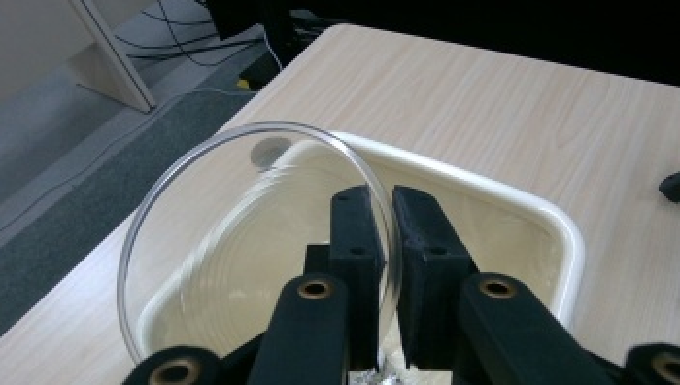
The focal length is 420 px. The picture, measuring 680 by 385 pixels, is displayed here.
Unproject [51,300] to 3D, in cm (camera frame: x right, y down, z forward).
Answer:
(-26.6, 10.0, 39.1)

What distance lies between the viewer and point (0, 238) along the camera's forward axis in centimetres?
139.0

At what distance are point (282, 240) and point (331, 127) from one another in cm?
32.1

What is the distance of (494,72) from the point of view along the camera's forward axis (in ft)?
1.578

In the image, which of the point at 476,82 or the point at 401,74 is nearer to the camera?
the point at 476,82

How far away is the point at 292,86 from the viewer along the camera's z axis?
0.534 m

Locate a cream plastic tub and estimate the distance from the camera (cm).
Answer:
(560, 244), 18.3 cm

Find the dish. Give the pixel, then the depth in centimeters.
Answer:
(257, 244), 16.6 centimeters

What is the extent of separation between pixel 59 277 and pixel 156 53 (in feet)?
3.744

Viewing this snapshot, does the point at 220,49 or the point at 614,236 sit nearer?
the point at 614,236

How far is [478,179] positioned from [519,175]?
8.13 inches

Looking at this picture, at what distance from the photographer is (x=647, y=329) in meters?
0.286

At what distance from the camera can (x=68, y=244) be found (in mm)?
1323

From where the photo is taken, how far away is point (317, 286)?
0.241 ft

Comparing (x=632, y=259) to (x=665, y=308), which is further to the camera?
(x=632, y=259)

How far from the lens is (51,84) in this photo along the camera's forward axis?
1969mm

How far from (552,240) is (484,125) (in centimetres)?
26.6

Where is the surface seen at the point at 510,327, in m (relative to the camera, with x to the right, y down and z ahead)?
(0.025, 0.020, 0.061)

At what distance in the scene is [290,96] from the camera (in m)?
0.521
